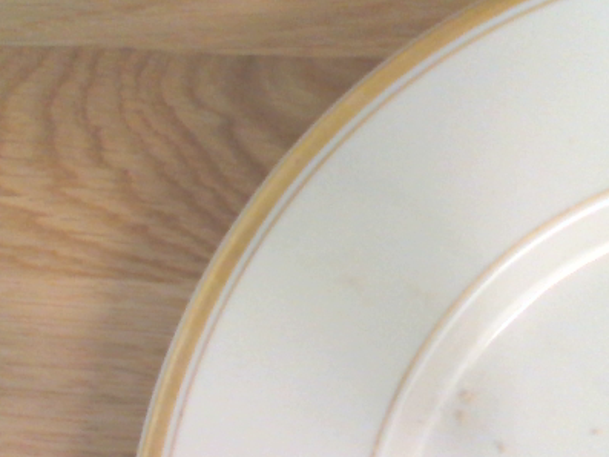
how far away is point 11,158 from the camera in this shot
Roughly is fine. Don't use digits.
=> two hundred three millimetres
Report the depth value at point 384,129. Roughly is fine. Don't use digits.
=> one hundred eighty-two millimetres
distance from camera to point 241,19? Roughly is fine. Don't use digits.
=> two hundred eight millimetres
Depth estimate for point 467,269, please. Roughly is fine. Don't use digits.
=> one hundred eighty-eight millimetres
Not the pixel distance, the real one: how far is point 595,246 from point 11,158? Roughly is fine. Don't use digits.
=> one hundred twenty-six millimetres
How far away from the viewer does point 112,332 sit? Roughly is fine. Don't use digits.
=> two hundred one millimetres
Distance from point 112,332 to point 241,19? Roughly is fine. Don't use digits.
=> seventy-five millimetres
